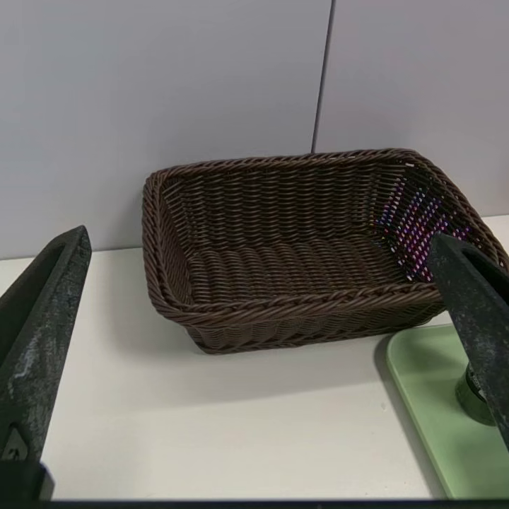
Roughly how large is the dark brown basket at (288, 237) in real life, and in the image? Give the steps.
Real span ≈ 29.5 cm
Edges: (145, 264), (490, 231)
Span in pixels = √((490 - 145)² + (264 - 231)²) = 347 px
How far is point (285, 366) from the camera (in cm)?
41.4
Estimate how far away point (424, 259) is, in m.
0.460
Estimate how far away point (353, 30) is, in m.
0.398
